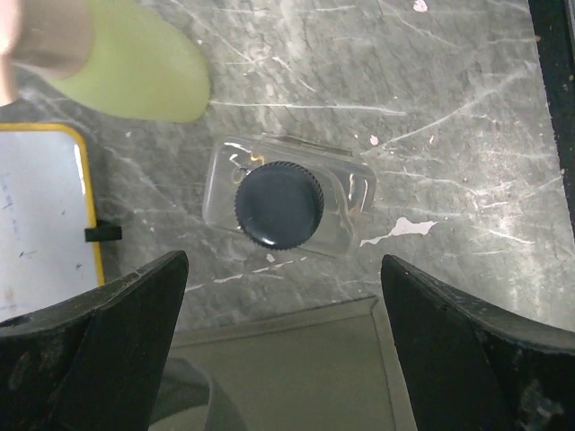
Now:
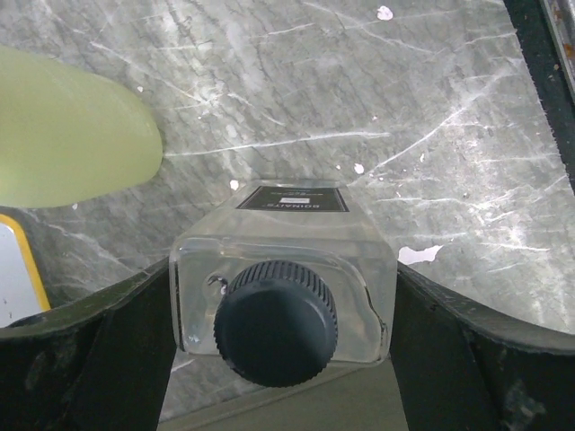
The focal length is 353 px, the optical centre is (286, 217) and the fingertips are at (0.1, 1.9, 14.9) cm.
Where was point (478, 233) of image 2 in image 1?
[470, 217]
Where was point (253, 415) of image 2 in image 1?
[244, 342]
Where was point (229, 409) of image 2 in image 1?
[224, 334]
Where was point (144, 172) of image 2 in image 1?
[190, 112]
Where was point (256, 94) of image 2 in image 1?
[296, 61]
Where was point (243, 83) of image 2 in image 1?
[287, 50]
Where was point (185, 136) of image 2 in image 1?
[230, 88]
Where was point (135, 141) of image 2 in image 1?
[189, 81]
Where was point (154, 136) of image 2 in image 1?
[204, 82]
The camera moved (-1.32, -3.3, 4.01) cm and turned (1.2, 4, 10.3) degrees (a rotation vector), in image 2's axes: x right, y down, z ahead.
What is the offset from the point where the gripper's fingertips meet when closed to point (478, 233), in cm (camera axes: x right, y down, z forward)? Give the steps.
In image 1: (470, 217)
Lens distortion: small
Without the rotation = (470, 217) rotated by (-1.2, -4, -10.3) degrees = (438, 195)
Disparity in x = 438 - 478 = -40 px
Pixels from centre = 438 - 286 = 152 px
Depth = (focal length × move right - pixels from centre × move ahead) / disparity = (353 × (-1.32) - 152 × 4.01) / (-40) = (-465.96 - 609.52) / (-40) = -1075.48 / (-40) = 26.9 cm
Right of the camera = (x - centre x) × depth / focal length = (478 - 286) × 26.9 / 353 = 14.6 cm
Down from the camera = (y - centre y) × depth / focal length = (233 - 217) × 26.9 / 353 = 1.2 cm
From the fingertips = (right, down, depth) - fingertips = (14.6, 1.2, 26.9) - (0.1, 1.9, 14.9) = (14.5, -0.7, 12.0) cm
Would the fingertips close on that exact spot? no
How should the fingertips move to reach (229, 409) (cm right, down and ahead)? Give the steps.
In image 1: (224, 334)
Lens distortion: small
Without the rotation = (224, 334) rotated by (-1.2, -4, -10.3) degrees = (221, 355)
Disparity in y = 355 - 409 = -54 px
Pixels from centre = 355 - 217 = 138 px
Depth = (focal length × move down - pixels from centre × move ahead) / disparity = (353 × (-3.3) - 138 × 4.01) / (-54) = (-1164.9 - 553.38) / (-54) = -1718.28 / (-54) = 31.8 cm
Right of the camera ≈ -5.2 cm
Down from the camera ≈ 17.5 cm
From the fingertips = (right, down, depth) - fingertips = (-5.2, 17.5, 31.8) - (0.1, 1.9, 14.9) = (-5.3, 15.6, 16.9) cm
Would the fingertips close on that exact spot? no
